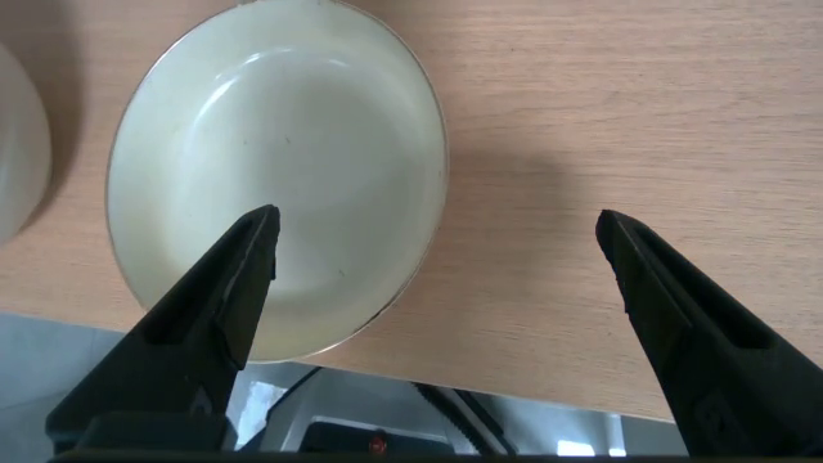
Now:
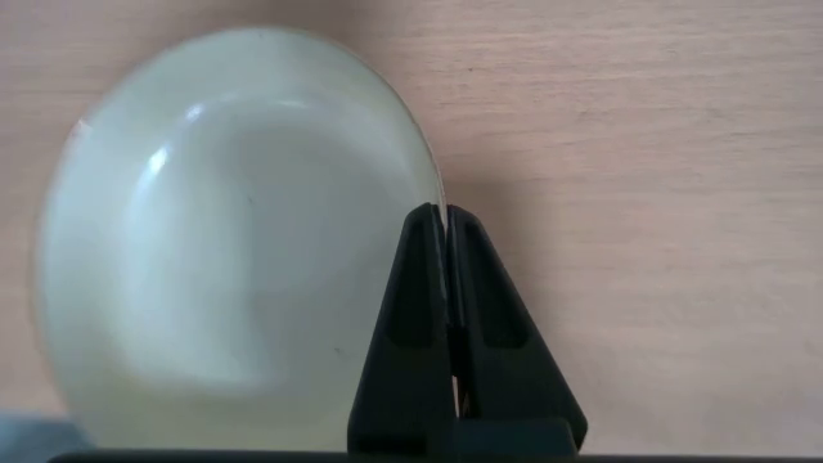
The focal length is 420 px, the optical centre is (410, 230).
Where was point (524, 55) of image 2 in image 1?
[563, 37]
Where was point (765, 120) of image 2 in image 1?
[793, 104]
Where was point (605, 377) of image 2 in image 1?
[613, 330]
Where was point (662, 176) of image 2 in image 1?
[685, 154]
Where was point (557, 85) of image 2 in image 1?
[592, 66]
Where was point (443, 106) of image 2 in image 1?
[484, 82]
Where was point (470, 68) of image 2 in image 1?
[511, 48]
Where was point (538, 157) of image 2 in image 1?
[568, 132]
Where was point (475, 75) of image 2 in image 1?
[515, 54]
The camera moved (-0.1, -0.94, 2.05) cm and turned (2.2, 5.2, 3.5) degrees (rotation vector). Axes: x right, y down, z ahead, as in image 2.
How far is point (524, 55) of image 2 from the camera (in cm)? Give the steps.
Match in image 1: (563, 37)
Lens distortion: small
Corrected for the turn = (563, 37) rotated by (-2.2, -5.2, -3.5) degrees = (508, 54)
Disparity in x = 508 − 524 = -16 px
Pixels from centre = 508 − 410 = 98 px
Depth = (focal length × move right − pixels from centre × move ahead) ÷ disparity = (420 × (-0.1) − 98 × 2.05) ÷ (-16) = (-42 − 200.9) ÷ (-16) = -242.9 ÷ (-16) = 15.2 cm
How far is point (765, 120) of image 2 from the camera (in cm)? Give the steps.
Match in image 1: (793, 104)
Lens distortion: small
Corrected for the turn = (793, 104) rotated by (-2.2, -5.2, -3.5) degrees = (718, 110)
Disparity in x = 718 − 765 = -47 px
Pixels from centre = 718 − 410 = 308 px
Depth = (focal length × move right − pixels from centre × move ahead) ÷ disparity = (420 × (-0.1) − 308 × 2.05) ÷ (-47) = (-42 − 631.4) ÷ (-47) = -673.4 ÷ (-47) = 14.3 cm
